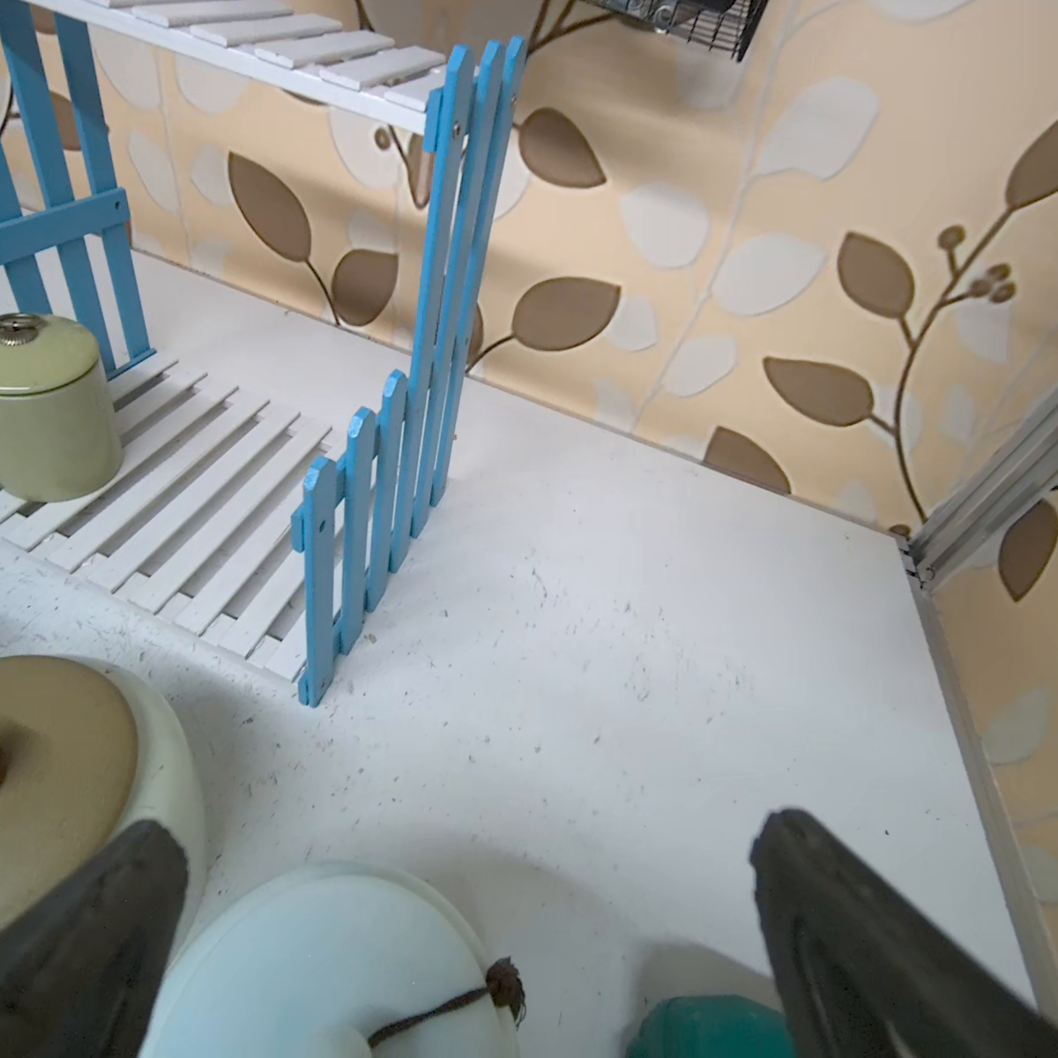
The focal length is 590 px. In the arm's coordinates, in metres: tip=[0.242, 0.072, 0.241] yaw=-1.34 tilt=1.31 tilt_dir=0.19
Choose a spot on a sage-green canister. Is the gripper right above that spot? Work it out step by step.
Sage-green canister: pixel (25, 368)
Going straight down, the gripper lands at: (391, 1021)
Error right in the image: about -0.242 m
Error up in the image: about 0.270 m
Image right, in the arm's axes = (cos(yaw), sin(yaw)) = (cos(-1.34), sin(-1.34)) = (0.229, -0.973)
Image up, in the arm's axes = (-sin(yaw), cos(yaw)) = (0.973, 0.229)
Move = error right * image right + error up * image up = -0.242 * (0.229, -0.973) + 0.270 * (0.973, 0.229) = (0.207, 0.297) m
Goal = tip + move = (0.242, 0.072) + (0.207, 0.297) = (0.449, 0.369) m
Distance to move = sqrt(0.207^2 + 0.297^2) = 0.362 m
Lined up (within 0.02 m)? 0.362 >= 0.02, so no
